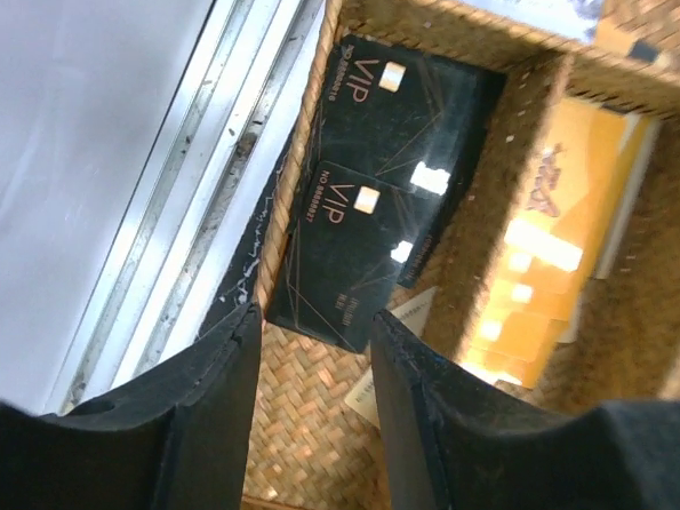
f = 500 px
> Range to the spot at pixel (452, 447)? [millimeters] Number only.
60
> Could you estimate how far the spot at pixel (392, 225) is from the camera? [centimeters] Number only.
23.0
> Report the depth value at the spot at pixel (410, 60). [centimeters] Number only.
21.2
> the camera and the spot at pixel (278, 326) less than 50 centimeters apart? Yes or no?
yes
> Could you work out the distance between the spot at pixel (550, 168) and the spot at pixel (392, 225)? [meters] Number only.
0.076
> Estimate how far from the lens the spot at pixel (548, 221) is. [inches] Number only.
9.2
